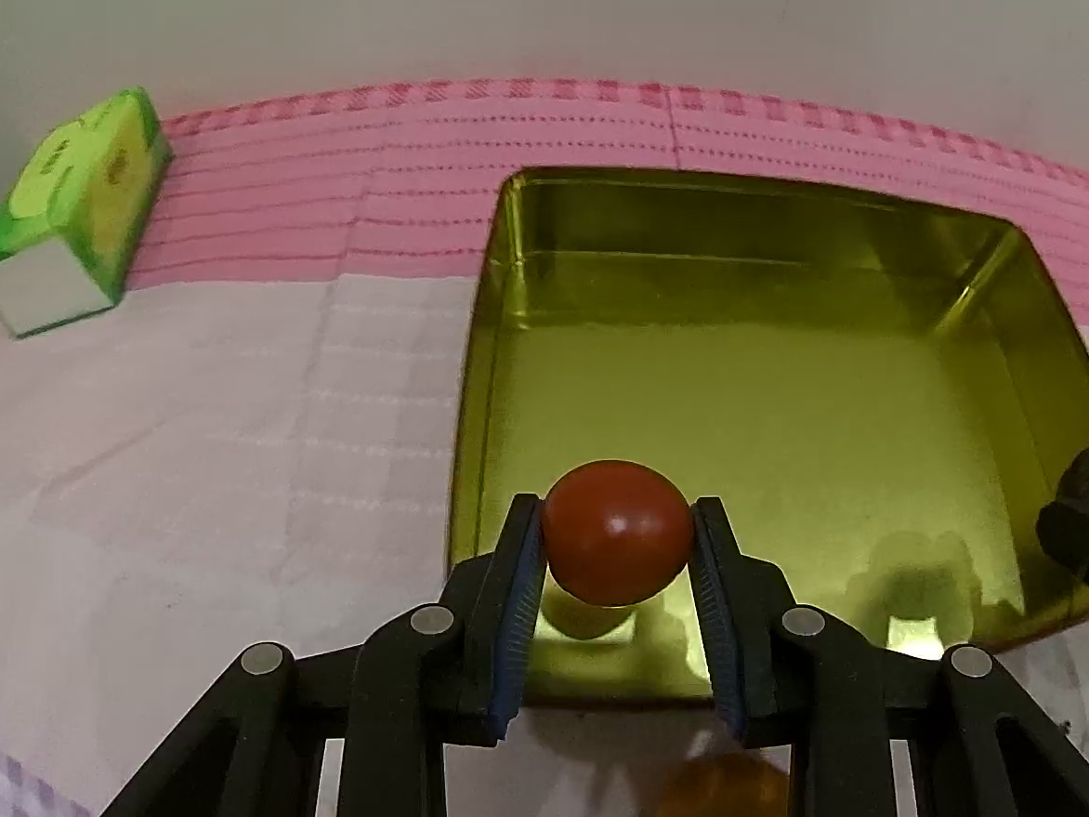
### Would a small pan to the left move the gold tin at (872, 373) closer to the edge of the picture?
yes

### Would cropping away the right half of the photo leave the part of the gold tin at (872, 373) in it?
no

